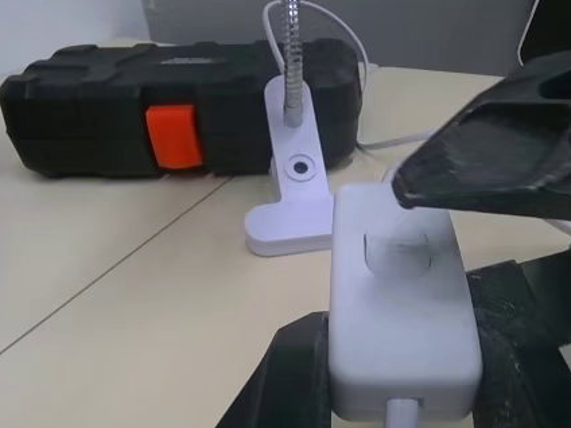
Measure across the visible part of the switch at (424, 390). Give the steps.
Physical span: about 2.2 cm
Edges: (331, 390), (477, 390)
Span in pixels = 477 - 331 = 146 px
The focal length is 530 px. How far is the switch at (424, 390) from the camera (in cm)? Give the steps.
Depth = focal length * physical span / span in pixels = 530 * 2.2 / 146 = 8.0 cm
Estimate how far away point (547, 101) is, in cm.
7.1
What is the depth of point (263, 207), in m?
0.303
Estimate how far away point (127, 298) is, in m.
0.272
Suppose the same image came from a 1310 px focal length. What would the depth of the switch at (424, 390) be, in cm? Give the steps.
Depth = focal length * physical span / span in pixels = 1310 * 2.2 / 146 = 19.7 cm
